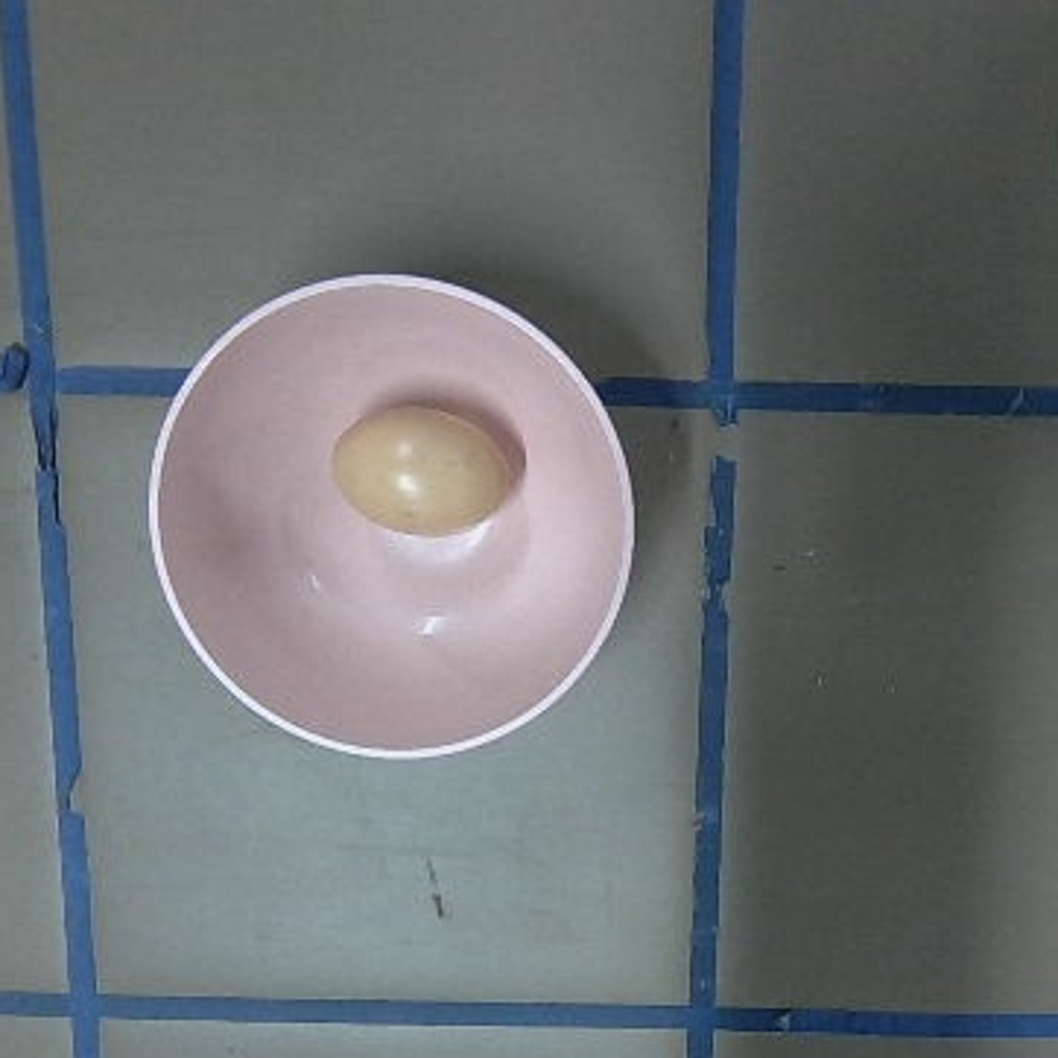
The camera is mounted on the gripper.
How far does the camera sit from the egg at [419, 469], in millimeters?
It's 448 mm away.
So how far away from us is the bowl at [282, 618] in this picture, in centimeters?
Estimated at 46.7 cm.
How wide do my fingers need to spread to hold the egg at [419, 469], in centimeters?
Just about 4.2 cm.
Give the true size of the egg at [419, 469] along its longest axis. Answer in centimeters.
Roughly 6.1 cm at its longest.
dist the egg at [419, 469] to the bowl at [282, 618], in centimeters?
7.3 cm
